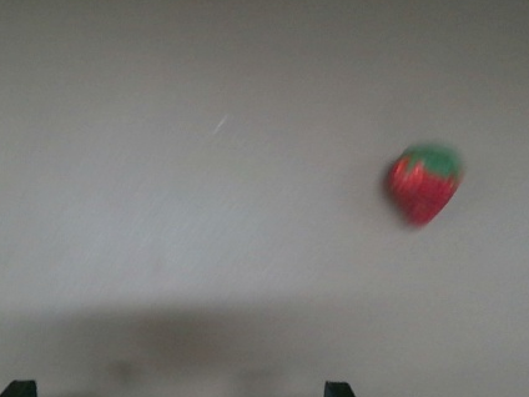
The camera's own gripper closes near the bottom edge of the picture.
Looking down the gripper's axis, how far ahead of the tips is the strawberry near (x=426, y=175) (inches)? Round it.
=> 3
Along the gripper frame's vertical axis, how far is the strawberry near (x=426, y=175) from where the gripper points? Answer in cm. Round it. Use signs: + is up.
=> 7
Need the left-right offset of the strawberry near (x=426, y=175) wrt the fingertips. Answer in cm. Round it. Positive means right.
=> 11
